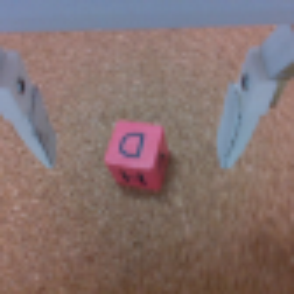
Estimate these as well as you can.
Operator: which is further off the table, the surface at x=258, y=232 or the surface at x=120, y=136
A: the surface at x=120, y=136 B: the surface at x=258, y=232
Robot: A
